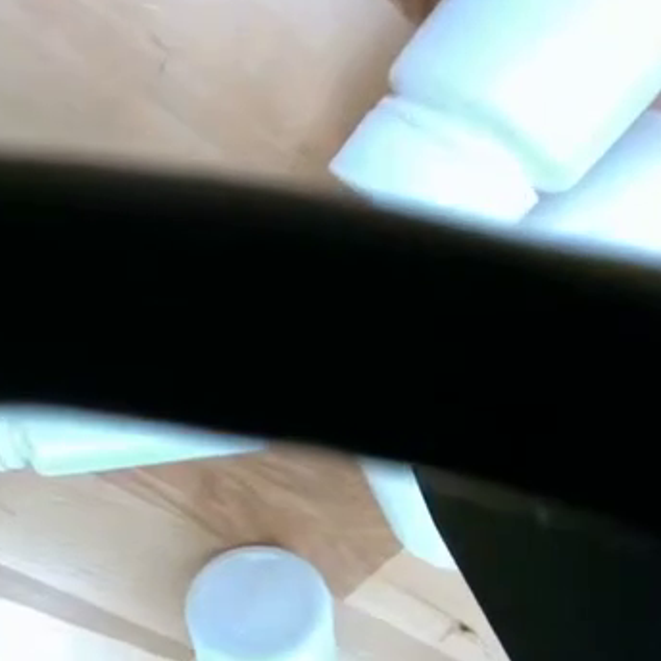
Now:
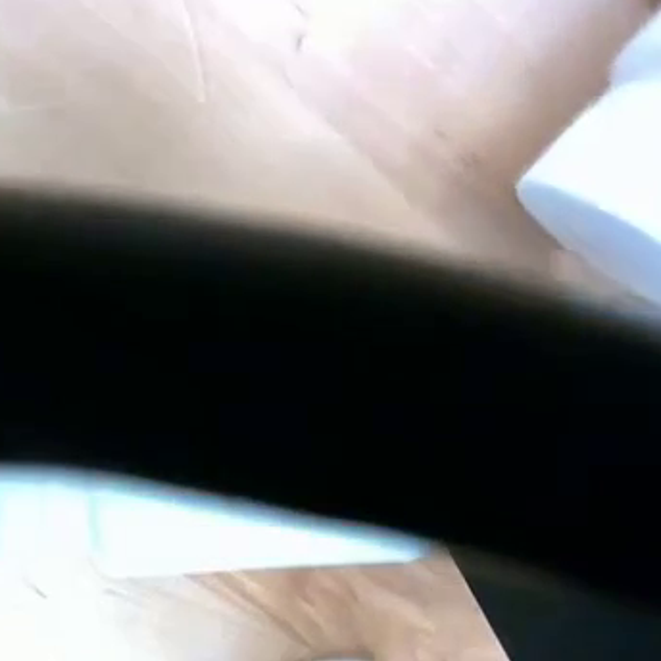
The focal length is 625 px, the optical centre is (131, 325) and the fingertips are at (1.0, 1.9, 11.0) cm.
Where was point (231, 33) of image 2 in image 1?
[110, 65]
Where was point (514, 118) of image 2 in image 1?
[329, 117]
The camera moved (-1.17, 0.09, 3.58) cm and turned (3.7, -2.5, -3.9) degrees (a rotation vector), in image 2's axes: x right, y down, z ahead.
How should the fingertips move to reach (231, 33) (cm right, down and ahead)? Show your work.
In image 1: (110, 65)
Lens distortion: small
With the camera's turn undone = (110, 65) rotated by (-3.7, 2.5, 3.9) degrees = (153, 111)
Parallax in x = 153 - 231 = -78 px
Pixels from centre = 153 - 131 = 22 px
Depth = (focal length · move right - pixels from centre · move ahead) / parallax = (625 · (-1.17) - 22 · 3.58) / (-78) = (-731.25 - 78.76) / (-78) = -810.01 / (-78) = 10.4 cm
Right of the camera = (x - centre x) · depth / focal length = (231 - 131) · 10.4 / 625 = 1.7 cm
Down from the camera = (y - centre y) · depth / focal length = (33 - 325) · 10.4 / 625 = -4.9 cm
Offset = (right, down, depth) - fingertips = (1.7, -4.9, 10.4) - (1.0, 1.9, 11.0) = (0.7, -6.8, -0.6) cm
Between the fingers? no
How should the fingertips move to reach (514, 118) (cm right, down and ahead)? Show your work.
In image 1: (329, 117)
Lens distortion: small
With the camera's turn undone = (329, 117) rotated by (-3.7, 2.5, 3.9) degrees = (368, 173)
Parallax in x = 368 - 514 = -146 px
Pixels from centre = 368 - 131 = 237 px
Depth = (focal length · move right - pixels from centre · move ahead) / parallax = (625 · (-1.17) - 237 · 3.58) / (-146) = (-731.25 - 848.46) / (-146) = -1579.71 / (-146) = 10.8 cm
Right of the camera = (x - centre x) · depth / focal length = (514 - 131) · 10.8 / 625 = 6.6 cm
Down from the camera = (y - centre y) · depth / focal length = (118 - 325) · 10.8 / 625 = -3.6 cm
Offset = (right, down, depth) - fingertips = (6.6, -3.6, 10.8) - (1.0, 1.9, 11.0) = (5.6, -5.5, -0.2) cm
Between the fingers? no
